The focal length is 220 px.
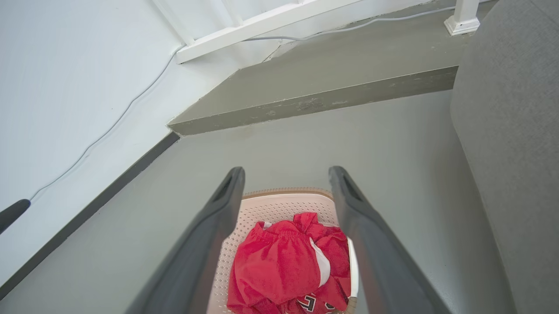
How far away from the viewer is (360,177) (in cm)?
46.4

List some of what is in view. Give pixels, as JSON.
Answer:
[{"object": "basket", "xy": [270, 209]}]
